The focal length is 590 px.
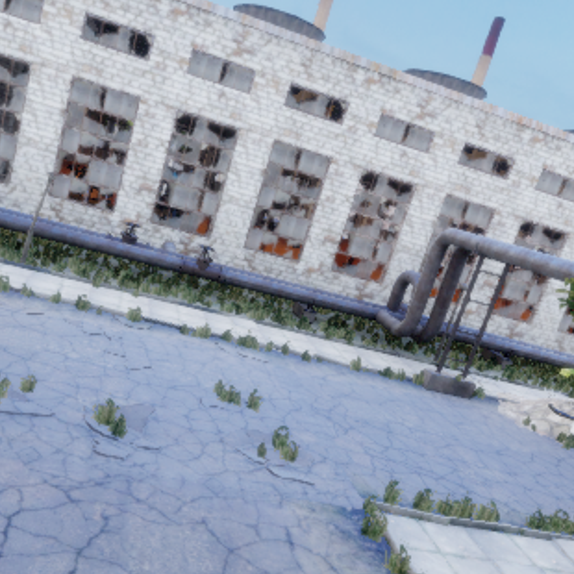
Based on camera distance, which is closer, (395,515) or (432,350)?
(395,515)

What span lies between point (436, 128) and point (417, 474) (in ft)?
66.0

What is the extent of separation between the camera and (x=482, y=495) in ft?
43.0

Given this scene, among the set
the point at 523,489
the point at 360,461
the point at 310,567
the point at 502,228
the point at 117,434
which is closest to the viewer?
the point at 310,567

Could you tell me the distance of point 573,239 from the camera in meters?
32.1

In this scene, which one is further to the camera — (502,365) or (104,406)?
(502,365)

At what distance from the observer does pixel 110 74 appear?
82.5ft

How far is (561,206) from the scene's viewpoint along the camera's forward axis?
3148 centimetres

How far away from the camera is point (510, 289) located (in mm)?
48288

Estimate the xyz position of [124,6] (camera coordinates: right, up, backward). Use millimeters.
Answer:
(-6719, 11479, -24722)

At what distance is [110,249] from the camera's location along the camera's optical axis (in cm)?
2240

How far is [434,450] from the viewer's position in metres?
14.8

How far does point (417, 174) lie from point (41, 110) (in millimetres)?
17296

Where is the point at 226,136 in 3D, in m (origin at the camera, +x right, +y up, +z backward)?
(-4.48, 10.89, -43.67)

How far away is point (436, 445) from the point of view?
15.3 m

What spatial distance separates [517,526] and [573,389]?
1613 cm

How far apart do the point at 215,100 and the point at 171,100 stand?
1.94 m

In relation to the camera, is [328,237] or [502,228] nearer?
[328,237]

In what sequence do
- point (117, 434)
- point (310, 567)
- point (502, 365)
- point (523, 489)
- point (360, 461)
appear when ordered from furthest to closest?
point (502, 365), point (523, 489), point (360, 461), point (117, 434), point (310, 567)

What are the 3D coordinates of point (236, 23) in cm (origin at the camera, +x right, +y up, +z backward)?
(-223, 1117, -2586)

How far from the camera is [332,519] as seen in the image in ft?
33.2

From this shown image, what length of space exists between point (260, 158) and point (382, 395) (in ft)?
44.9

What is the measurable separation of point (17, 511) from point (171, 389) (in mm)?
5903
